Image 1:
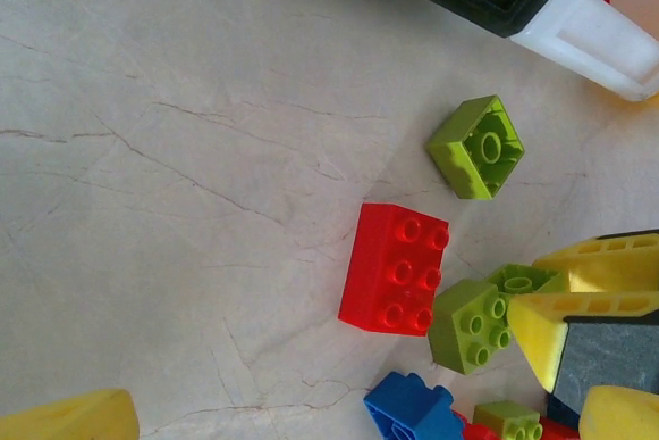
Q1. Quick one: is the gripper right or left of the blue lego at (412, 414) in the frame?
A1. left

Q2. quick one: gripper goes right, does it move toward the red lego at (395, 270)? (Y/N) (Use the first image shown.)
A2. Y

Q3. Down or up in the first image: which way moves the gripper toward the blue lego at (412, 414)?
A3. down

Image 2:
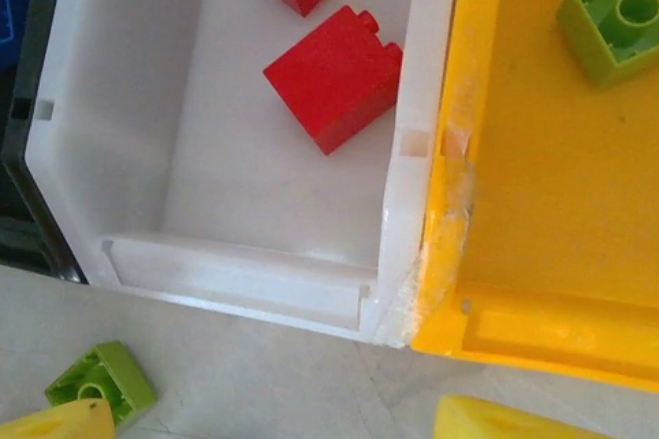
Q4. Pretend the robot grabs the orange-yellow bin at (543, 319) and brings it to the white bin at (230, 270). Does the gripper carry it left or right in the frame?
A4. left

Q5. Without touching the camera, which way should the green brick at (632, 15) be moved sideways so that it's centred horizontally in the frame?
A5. left

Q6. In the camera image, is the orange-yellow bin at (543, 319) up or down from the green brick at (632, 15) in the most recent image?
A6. down

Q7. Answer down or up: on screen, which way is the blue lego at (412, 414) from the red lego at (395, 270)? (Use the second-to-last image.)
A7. down

